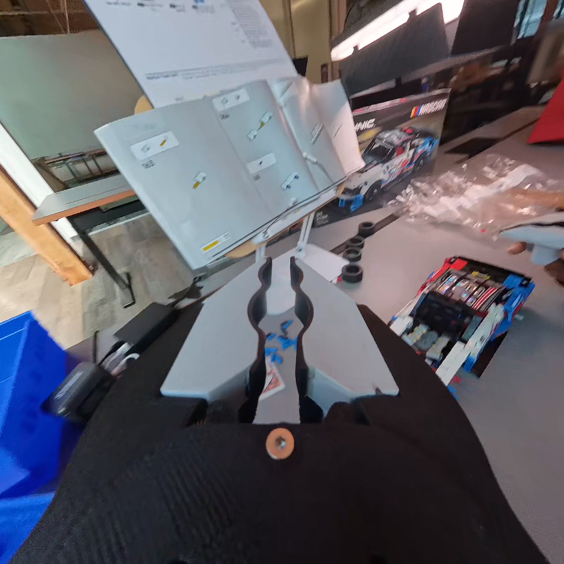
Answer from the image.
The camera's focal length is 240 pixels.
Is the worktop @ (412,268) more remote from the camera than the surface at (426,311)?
Yes
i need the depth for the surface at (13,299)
~2096 mm
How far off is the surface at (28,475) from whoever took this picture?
~264 mm
